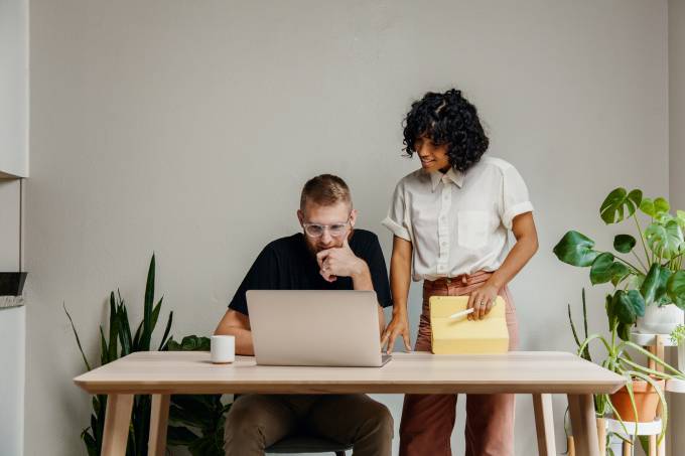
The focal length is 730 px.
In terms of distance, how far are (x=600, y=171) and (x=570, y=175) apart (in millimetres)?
149

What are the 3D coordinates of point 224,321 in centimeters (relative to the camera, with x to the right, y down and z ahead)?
(-42, 33, 260)

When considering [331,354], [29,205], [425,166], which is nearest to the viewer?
[331,354]

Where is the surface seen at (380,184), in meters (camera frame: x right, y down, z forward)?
(0.18, -0.21, 3.54)

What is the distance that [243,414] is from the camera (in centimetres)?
240

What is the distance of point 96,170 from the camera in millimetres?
3525

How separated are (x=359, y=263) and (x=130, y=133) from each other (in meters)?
1.60

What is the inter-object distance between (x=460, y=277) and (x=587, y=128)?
4.15 ft

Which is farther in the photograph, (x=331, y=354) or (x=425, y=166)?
(x=425, y=166)

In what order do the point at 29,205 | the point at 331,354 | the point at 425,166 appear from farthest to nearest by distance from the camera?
1. the point at 29,205
2. the point at 425,166
3. the point at 331,354

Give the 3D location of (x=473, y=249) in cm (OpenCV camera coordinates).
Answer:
(50, 8, 277)

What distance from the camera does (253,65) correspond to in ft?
11.6

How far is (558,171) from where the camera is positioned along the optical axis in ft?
11.7

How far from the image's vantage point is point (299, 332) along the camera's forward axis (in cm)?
210

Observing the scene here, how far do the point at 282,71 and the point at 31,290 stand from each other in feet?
5.29

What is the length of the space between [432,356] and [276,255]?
72 centimetres

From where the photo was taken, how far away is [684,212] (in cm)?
296

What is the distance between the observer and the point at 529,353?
7.98 feet

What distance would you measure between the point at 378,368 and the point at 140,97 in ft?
6.82

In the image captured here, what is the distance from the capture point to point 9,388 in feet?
11.1

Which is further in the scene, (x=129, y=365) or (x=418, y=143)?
(x=418, y=143)

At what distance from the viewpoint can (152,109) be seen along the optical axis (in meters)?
3.54

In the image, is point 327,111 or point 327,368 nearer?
point 327,368
